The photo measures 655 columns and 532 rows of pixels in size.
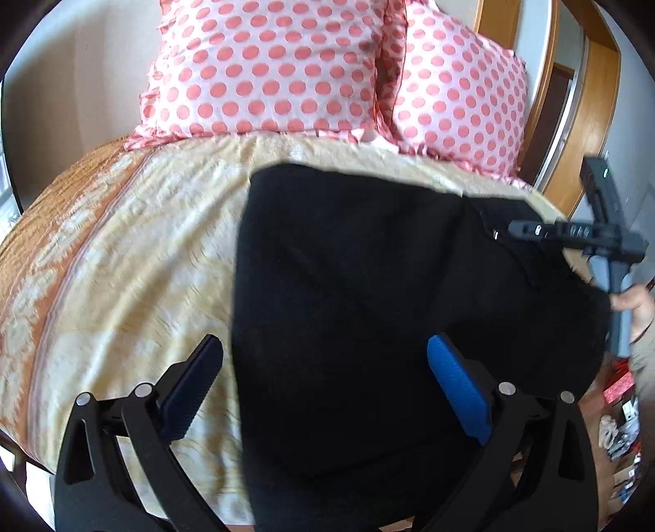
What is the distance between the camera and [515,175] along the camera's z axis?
1.706 ft

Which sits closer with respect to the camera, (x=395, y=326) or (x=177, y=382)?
(x=177, y=382)

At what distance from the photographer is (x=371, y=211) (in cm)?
18.5

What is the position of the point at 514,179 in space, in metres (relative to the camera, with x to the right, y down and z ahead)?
(0.492, -0.229, 0.494)

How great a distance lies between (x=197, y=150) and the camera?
30.2 cm

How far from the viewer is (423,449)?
3.37 inches

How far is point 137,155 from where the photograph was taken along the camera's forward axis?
0.287m

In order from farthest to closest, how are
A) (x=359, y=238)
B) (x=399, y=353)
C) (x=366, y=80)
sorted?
(x=366, y=80) → (x=359, y=238) → (x=399, y=353)

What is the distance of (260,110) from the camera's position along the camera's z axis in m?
0.353

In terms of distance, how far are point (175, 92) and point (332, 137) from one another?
11.71 inches

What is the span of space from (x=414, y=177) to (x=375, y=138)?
132 mm

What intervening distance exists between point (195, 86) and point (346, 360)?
454 mm

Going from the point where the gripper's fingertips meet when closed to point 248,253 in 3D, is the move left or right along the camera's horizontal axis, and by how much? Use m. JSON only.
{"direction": "left", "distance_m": 0.048}

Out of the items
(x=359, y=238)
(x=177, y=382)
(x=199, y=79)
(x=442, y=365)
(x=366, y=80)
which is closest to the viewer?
(x=177, y=382)

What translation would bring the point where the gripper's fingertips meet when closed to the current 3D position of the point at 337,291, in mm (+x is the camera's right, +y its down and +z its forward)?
(6, -22, 10)

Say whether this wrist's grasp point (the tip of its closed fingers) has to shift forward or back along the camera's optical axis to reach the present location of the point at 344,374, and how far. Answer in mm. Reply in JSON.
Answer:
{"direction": "back", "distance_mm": 21}

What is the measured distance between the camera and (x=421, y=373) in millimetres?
112

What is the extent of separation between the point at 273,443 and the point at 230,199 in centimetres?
20.2

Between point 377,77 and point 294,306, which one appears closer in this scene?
point 294,306

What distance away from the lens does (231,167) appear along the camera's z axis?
0.883 ft

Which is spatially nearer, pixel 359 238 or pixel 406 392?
pixel 406 392

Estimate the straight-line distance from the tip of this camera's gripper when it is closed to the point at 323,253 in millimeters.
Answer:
50

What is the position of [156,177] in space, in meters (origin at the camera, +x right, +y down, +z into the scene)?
(-0.204, -0.108, 0.239)

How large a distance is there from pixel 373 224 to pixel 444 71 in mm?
451

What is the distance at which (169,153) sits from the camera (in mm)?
293

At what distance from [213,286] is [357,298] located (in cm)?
8.8

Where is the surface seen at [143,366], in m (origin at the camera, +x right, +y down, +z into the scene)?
(-0.096, 0.052, 0.099)
